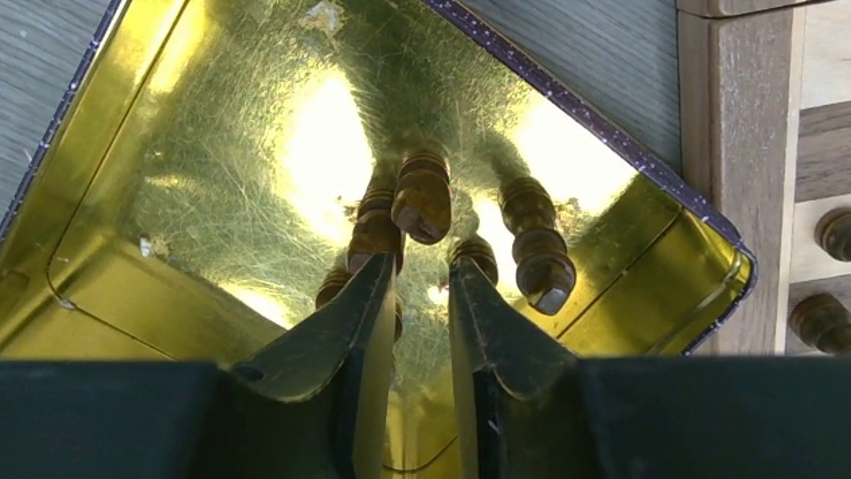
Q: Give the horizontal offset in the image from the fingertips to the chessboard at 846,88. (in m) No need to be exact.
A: Right: 0.12 metres
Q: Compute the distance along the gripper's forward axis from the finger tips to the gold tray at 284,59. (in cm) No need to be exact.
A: 6 centimetres
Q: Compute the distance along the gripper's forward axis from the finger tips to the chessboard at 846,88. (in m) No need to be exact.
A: 0.04 metres
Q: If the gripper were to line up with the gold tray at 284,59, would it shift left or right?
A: Left
